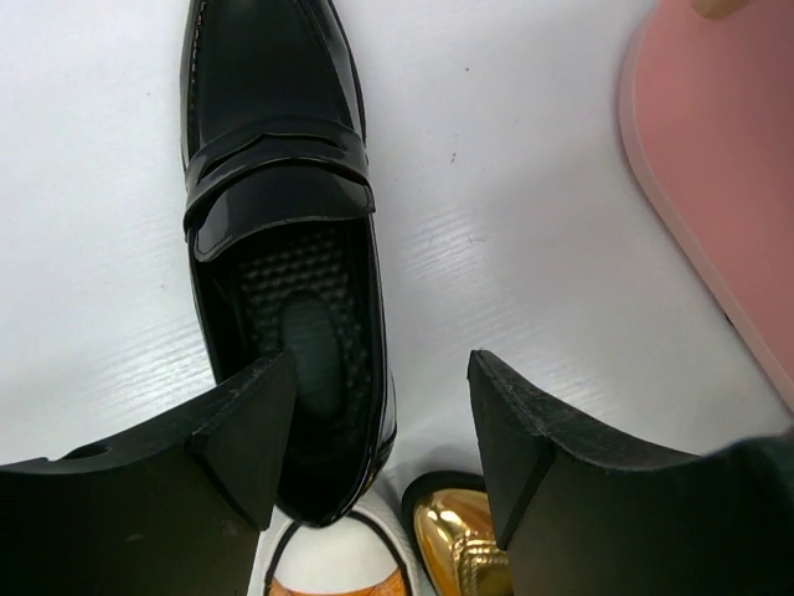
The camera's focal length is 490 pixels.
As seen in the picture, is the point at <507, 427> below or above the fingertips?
below
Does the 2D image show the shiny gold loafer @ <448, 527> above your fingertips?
no
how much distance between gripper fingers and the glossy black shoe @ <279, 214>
7.0 centimetres
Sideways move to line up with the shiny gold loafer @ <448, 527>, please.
3.0 centimetres to the right
